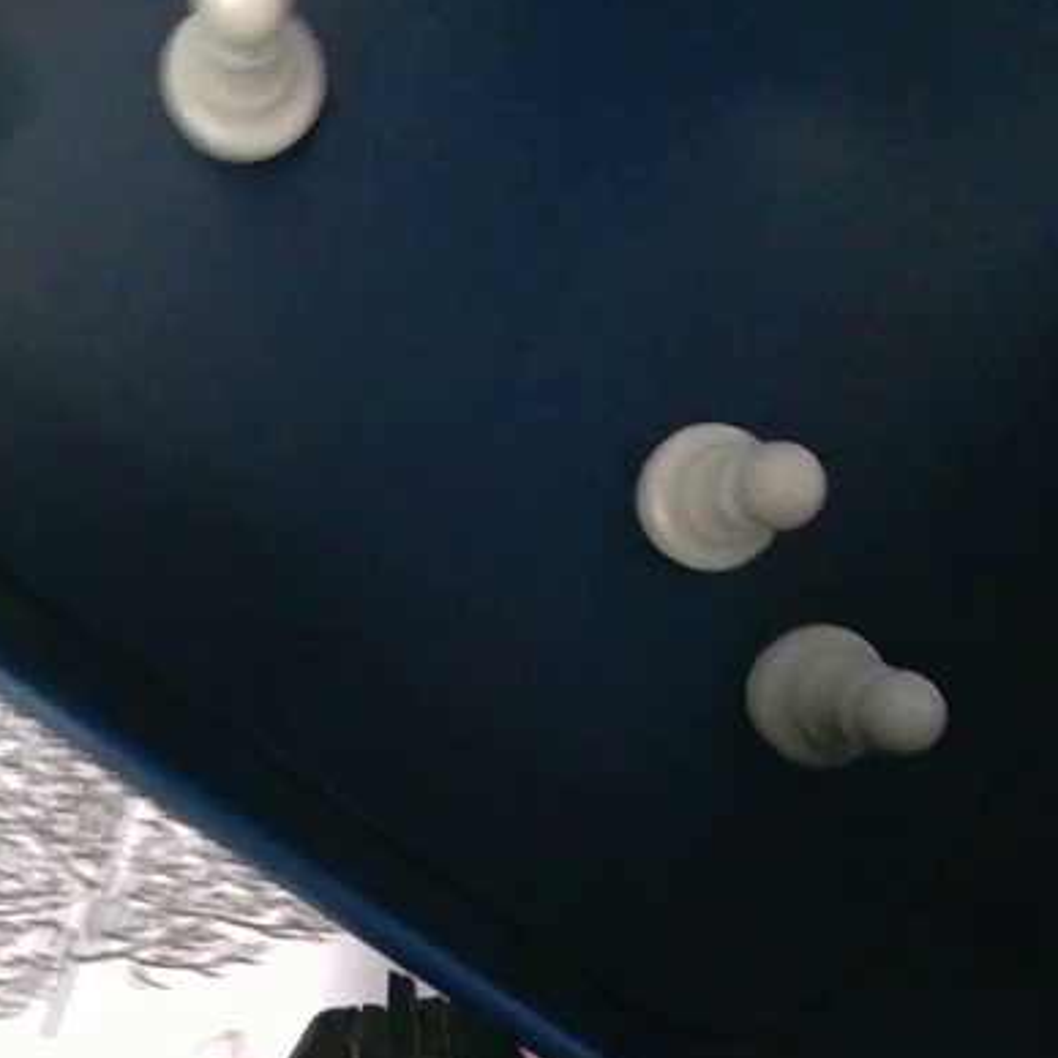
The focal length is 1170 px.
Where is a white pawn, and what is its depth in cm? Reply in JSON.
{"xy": [244, 74], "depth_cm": 12.2}
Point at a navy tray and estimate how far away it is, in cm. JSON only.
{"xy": [194, 421], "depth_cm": 13.3}
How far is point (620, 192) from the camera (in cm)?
13.6
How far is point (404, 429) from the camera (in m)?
0.135
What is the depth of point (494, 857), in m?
0.139
